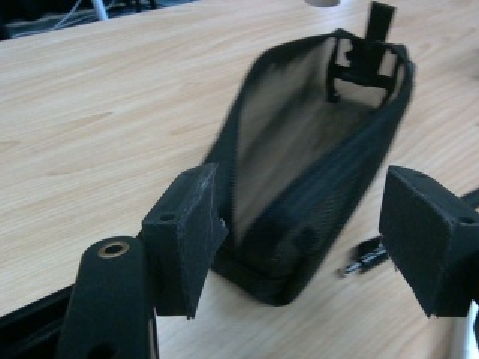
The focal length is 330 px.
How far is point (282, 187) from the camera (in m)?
0.23
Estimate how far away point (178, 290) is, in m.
0.07
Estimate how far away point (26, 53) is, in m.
0.35
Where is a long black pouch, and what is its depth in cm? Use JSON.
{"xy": [298, 151], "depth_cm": 25.2}
